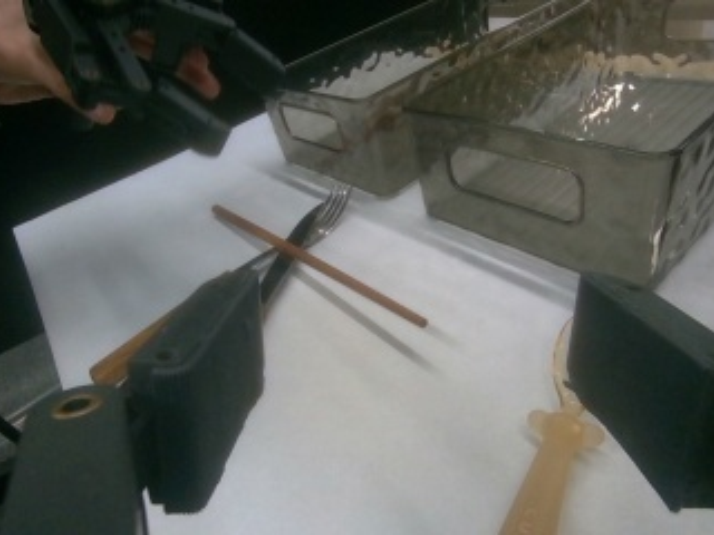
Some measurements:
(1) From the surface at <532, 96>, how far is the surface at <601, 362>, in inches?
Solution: Around 12.8 in
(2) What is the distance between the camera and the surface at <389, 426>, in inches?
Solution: Around 8.2 in
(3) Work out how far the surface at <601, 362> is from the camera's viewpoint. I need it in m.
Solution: Around 0.087 m
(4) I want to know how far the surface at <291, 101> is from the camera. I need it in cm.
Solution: Around 38.1 cm
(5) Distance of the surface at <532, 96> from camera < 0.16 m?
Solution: No
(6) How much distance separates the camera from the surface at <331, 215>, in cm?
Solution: Around 35.3 cm
